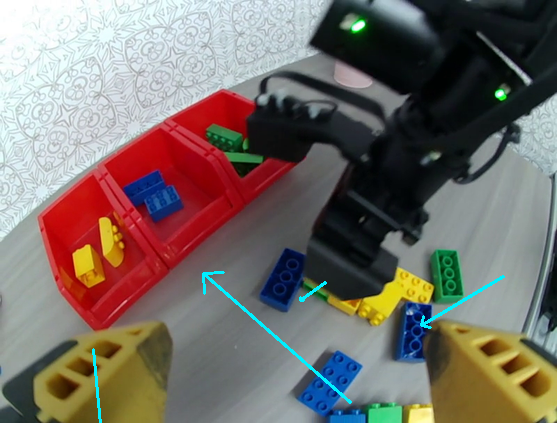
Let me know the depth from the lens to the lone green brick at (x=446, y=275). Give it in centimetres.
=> roughly 29.6 cm
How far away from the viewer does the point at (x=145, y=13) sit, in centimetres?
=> roughly 38.2 cm
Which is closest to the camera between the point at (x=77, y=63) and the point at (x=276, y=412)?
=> the point at (x=276, y=412)
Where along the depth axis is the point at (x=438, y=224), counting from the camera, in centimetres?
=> roughly 36.8 cm
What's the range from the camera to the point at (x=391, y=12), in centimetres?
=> roughly 10.3 cm
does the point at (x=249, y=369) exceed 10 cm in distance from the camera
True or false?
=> true
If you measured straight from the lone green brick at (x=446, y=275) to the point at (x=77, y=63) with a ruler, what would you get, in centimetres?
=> roughly 64.0 cm
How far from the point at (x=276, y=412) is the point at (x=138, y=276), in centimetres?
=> roughly 20.1 cm
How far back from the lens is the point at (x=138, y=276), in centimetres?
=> roughly 27.4 cm
